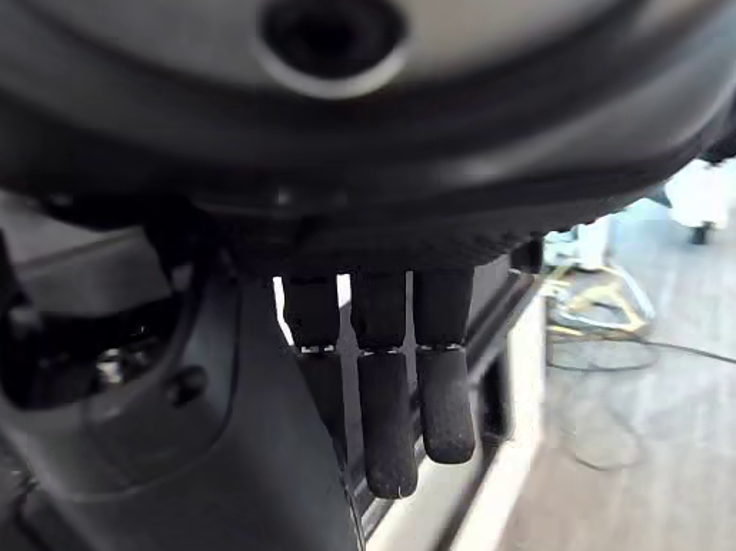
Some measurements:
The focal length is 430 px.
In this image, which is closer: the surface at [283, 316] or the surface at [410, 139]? The surface at [410, 139], by the look of it.
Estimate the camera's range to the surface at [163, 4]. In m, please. 0.042m from the camera.
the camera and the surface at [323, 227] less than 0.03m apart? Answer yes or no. No.
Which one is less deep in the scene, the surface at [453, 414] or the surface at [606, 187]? the surface at [606, 187]
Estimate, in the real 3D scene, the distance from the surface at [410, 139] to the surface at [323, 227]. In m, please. approx 0.019m
